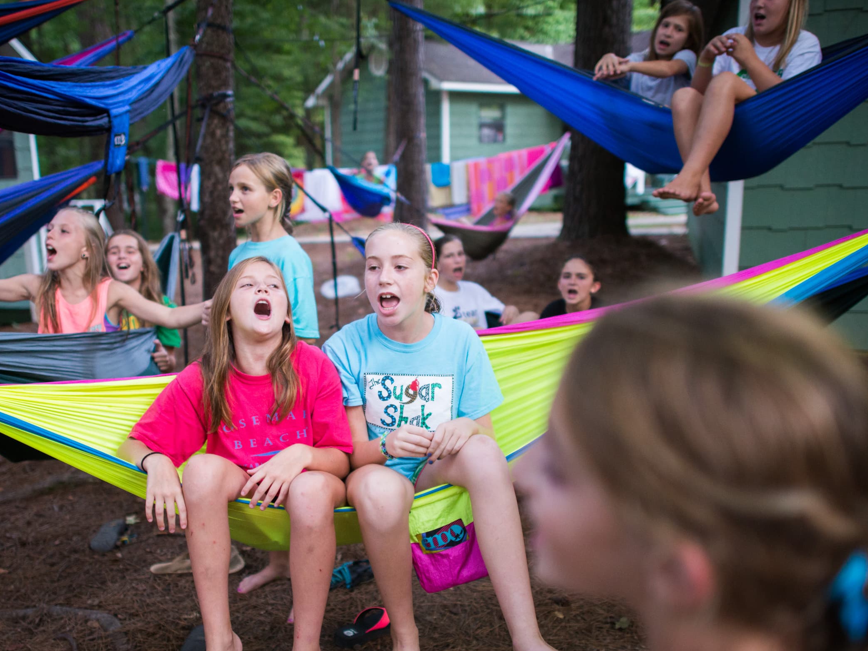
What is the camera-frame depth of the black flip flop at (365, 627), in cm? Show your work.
Opposite edges: (333, 638), (388, 616)
True span parallel to the image plane ≈ 15.3 cm
Span in pixels = √((388 − 333)² + (638 − 616)²) = 59 px
Focal length ≈ 750 px
Depth = focal length × true span ÷ span in pixels = 750 × 15.3 ÷ 59 = 194.5 cm
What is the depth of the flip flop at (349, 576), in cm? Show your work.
Opposite edges: (330, 586), (371, 568)
True span parallel to the image plane ≈ 13.6 cm
Span in pixels = √((371 − 330)² + (586 − 568)²) = 45 px
Depth = focal length × true span ÷ span in pixels = 750 × 13.6 ÷ 45 = 226.7 cm
